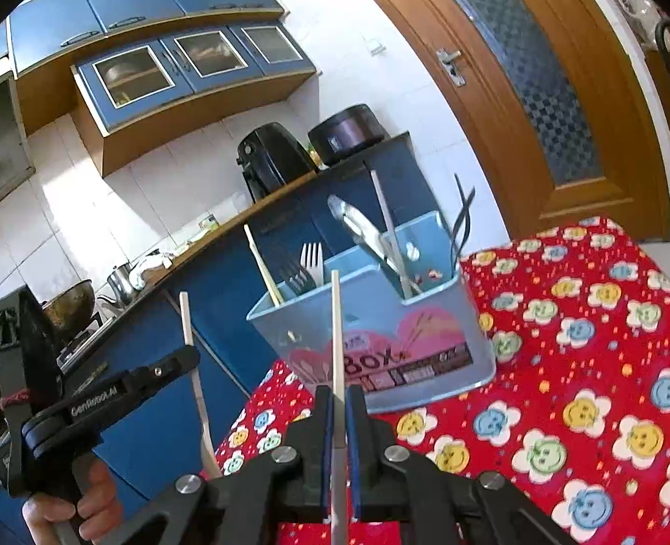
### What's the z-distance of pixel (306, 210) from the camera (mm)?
approx. 930 millimetres

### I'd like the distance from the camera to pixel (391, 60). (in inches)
approx. 46.7 inches

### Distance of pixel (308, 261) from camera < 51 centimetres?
yes

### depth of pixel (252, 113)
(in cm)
approx. 146.2 centimetres

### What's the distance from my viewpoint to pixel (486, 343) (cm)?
approx. 25.1 centimetres

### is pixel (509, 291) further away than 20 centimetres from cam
yes

